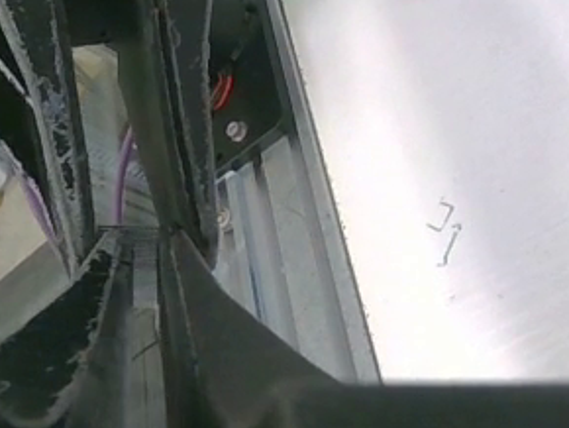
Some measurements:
Tell me by how much the surface at (x=307, y=213) is farther from the camera than the surface at (x=20, y=107). Measure in cm. Round it. Number only.
26

Which is the far one, the surface at (x=360, y=136) or the surface at (x=61, y=315)?
surface at (x=360, y=136)

The surface at (x=69, y=374) and the surface at (x=332, y=112): which one is nearer to the camera?
surface at (x=69, y=374)

distance the surface at (x=332, y=112) and the surface at (x=69, y=374)
Measure in cm. Round it. Number only.
37

Give an estimate of the distance between the surface at (x=391, y=244) and the surface at (x=307, y=213). Measure in cm. Round it. Number only.
6

How far is the surface at (x=391, y=244) from where the picture was taken in cm? Round it. Number only.
38

How far is the surface at (x=61, y=315) away from the surface at (x=20, y=107) in cm? Round it. Number only.
9

